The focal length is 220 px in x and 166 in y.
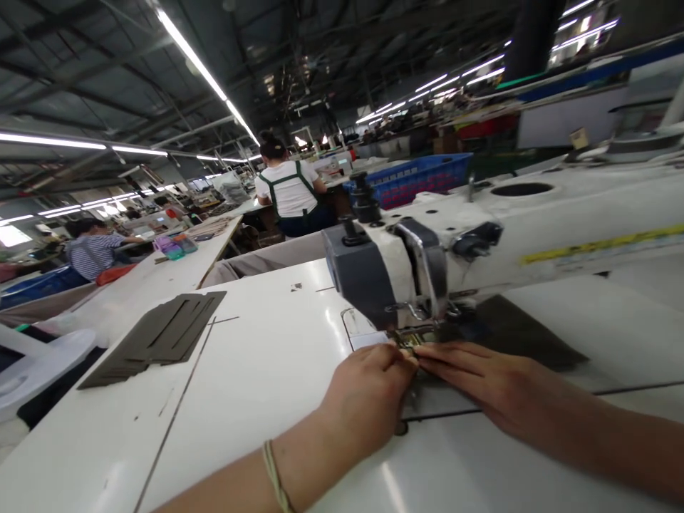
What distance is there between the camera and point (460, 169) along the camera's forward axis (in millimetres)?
1504

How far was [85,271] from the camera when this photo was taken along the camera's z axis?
1.37m

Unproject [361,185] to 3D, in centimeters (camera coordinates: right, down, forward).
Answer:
(12.5, -65.0, 159.4)

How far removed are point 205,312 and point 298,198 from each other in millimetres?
1114

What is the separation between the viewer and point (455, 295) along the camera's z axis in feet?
0.63

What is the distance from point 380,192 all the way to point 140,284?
138.9cm

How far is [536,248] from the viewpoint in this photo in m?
0.16

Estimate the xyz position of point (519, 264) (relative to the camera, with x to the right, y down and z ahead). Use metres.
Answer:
(0.112, 0.007, 0.170)

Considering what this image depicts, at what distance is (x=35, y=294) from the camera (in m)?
1.36

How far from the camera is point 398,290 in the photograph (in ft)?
0.56

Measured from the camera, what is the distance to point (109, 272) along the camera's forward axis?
1.00 meters

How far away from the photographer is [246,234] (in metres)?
1.74

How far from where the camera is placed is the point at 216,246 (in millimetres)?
1111

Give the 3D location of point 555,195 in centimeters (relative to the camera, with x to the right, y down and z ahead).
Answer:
(12.6, -4.8, 16.3)
